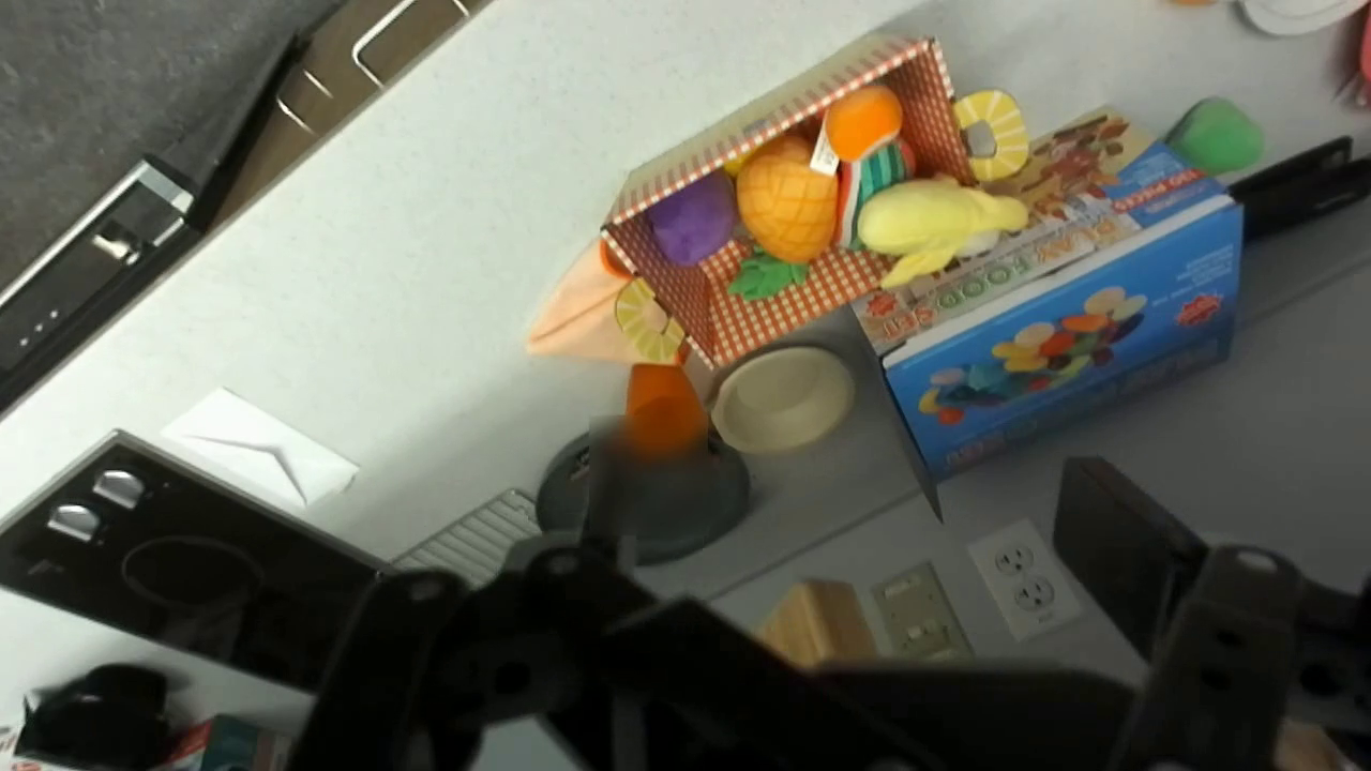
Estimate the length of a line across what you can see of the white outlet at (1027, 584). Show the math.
Real size ≈ 10.4 cm
Edge pixels: (999, 531), (1051, 629)
Apparent size = √((1051 - 999)² + (629 - 531)²) = 111 px
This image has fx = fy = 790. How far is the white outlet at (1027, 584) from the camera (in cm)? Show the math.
Distance from the camera = focal length × real size / apparent size = 790 × 10.4 / 111 = 74.0 cm
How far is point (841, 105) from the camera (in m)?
0.558
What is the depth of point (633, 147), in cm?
65.3
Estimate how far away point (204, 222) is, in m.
0.812
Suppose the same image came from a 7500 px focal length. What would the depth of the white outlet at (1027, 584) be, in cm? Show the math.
Distance from the camera = focal length × real size / apparent size = 7500 × 10.4 / 111 = 702.7 cm
